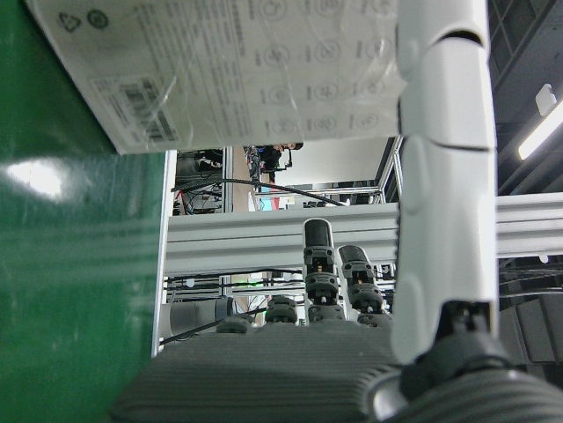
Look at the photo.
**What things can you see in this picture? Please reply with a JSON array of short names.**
["white package with printed icons", "robotic hand with white and black fingers", "green surface", "metal rail", "black cable", "ceiling light"]

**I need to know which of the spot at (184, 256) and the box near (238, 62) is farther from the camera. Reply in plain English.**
The spot at (184, 256) is the farther one.

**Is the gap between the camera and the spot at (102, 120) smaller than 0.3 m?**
yep

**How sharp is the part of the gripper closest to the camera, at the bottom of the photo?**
Blurry and out of focus

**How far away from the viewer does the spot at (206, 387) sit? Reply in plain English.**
Maybe 0.091 m.

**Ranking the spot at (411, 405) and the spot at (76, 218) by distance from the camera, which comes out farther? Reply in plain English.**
I think the spot at (76, 218).

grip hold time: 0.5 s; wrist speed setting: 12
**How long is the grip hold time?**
The grip hold time is 0.5 s.

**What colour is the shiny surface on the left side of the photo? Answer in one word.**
Green

